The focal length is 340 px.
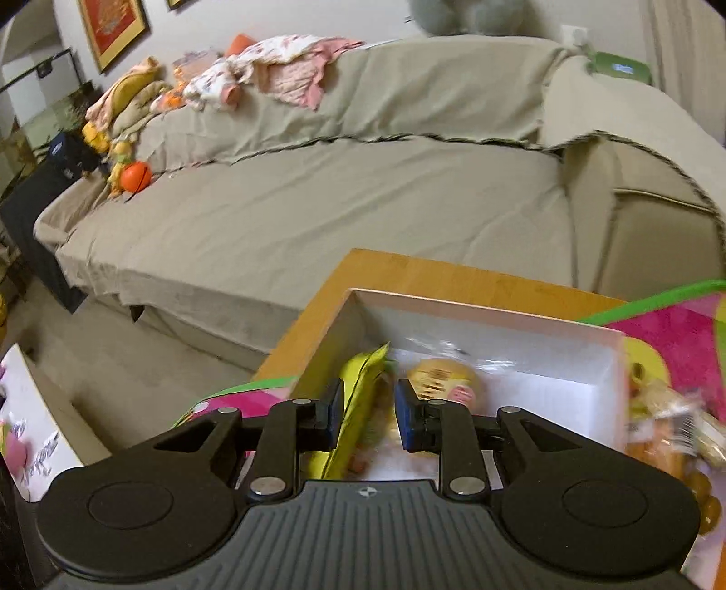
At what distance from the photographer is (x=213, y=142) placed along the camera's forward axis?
3.561 ft

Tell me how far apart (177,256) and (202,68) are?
91.6 cm

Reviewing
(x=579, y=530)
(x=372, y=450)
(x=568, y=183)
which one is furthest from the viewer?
(x=568, y=183)

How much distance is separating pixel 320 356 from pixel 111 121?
6.043 ft

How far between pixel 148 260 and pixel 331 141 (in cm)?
61.0

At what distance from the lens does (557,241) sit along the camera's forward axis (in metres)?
0.435

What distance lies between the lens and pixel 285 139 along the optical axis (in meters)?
0.965

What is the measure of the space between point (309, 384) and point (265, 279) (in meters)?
0.366

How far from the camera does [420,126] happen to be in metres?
0.778

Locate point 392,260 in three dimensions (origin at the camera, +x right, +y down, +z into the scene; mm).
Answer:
(26, -51, 375)

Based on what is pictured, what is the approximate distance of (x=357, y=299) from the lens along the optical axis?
0.802 feet

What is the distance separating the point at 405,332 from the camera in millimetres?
253

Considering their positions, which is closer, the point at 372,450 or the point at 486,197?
the point at 372,450

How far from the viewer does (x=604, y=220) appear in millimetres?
244

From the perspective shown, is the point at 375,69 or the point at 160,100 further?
the point at 160,100

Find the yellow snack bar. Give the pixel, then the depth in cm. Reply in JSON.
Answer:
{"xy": [356, 400], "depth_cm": 23.0}

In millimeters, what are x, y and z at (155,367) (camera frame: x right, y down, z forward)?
(-762, 217, 1030)

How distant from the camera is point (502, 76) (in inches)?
23.99
